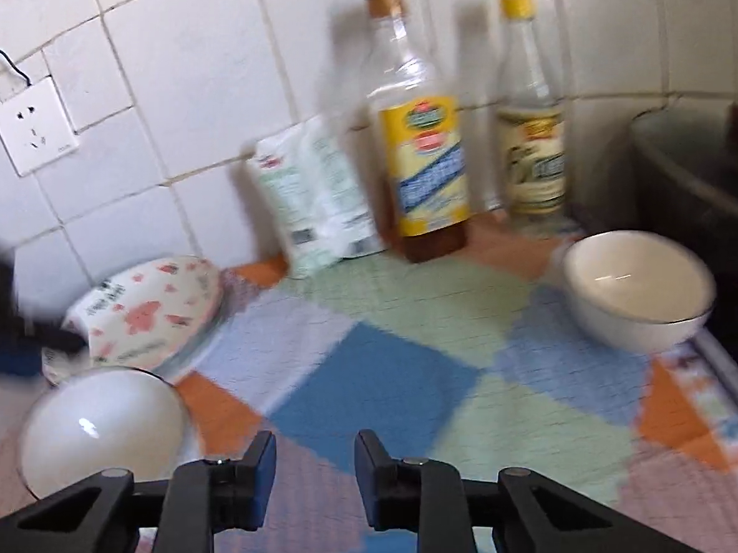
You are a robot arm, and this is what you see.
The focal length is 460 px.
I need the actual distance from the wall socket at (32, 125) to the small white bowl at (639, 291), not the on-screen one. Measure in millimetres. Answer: 615 millimetres
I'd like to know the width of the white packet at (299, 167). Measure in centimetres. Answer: 9.4 centimetres
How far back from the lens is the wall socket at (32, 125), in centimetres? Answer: 40.3 centimetres
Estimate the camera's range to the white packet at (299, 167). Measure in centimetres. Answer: 43.8 centimetres
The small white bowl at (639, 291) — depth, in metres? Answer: 0.308 metres
